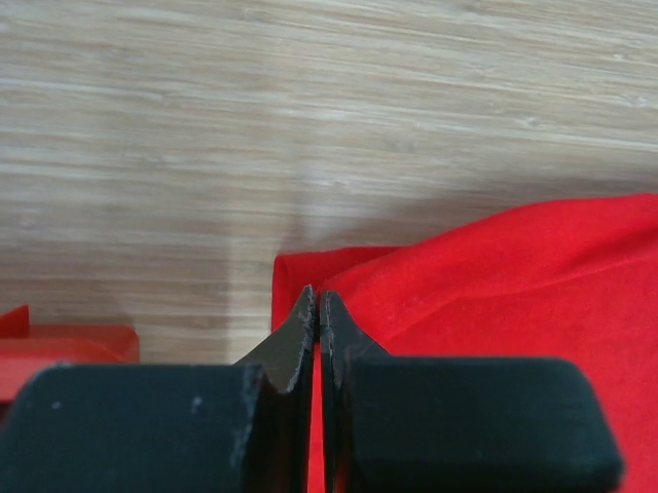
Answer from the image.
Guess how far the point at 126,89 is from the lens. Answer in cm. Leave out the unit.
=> 17.2
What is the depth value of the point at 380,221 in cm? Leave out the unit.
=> 19.8
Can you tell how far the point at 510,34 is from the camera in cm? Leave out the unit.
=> 19.6
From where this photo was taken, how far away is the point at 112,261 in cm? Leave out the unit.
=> 18.0
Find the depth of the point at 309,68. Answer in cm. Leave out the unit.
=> 18.3
